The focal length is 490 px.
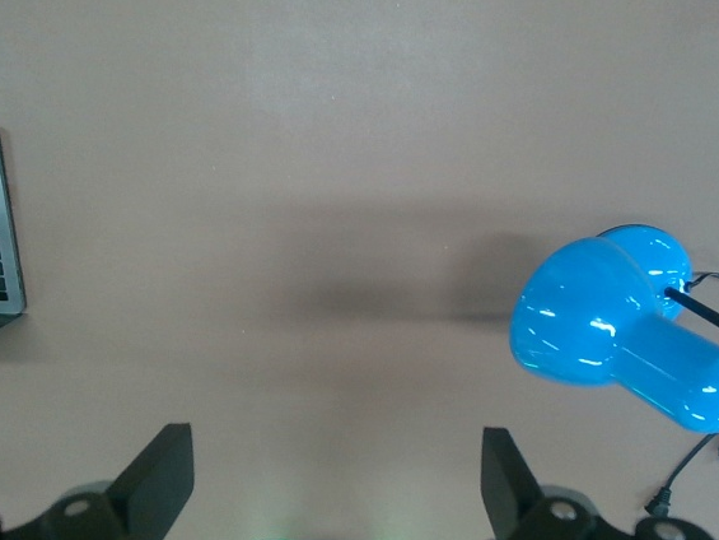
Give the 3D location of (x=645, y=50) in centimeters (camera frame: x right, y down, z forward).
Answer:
(29.0, -22.2, 48.1)

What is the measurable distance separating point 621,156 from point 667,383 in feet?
1.039

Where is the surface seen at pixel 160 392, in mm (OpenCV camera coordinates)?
(-243, 151, 613)

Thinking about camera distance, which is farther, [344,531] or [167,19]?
[344,531]

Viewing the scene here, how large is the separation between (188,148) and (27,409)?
0.396 meters

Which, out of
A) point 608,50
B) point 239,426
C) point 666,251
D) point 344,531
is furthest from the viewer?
point 344,531

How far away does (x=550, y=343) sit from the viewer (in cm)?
32.5

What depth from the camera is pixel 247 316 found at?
579 mm

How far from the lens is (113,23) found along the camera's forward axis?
0.490 metres

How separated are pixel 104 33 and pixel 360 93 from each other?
0.263 m

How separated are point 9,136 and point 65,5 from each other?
15.0cm

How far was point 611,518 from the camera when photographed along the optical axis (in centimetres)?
65.1

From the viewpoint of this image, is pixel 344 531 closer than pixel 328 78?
No

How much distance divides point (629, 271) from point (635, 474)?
44.2 centimetres

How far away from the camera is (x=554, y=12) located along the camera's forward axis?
0.473 m

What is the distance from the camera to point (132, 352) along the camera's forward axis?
1.960 ft

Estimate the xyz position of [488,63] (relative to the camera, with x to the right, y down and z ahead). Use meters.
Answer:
(0.130, -0.210, 0.489)

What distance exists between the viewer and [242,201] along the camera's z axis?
539 mm

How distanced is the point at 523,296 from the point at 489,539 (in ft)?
1.590

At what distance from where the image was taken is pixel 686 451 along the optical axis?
61.8 cm

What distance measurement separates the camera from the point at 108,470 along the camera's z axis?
650mm

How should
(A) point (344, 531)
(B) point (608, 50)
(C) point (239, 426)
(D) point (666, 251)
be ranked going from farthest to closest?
(A) point (344, 531), (C) point (239, 426), (D) point (666, 251), (B) point (608, 50)

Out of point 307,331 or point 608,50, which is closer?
point 608,50
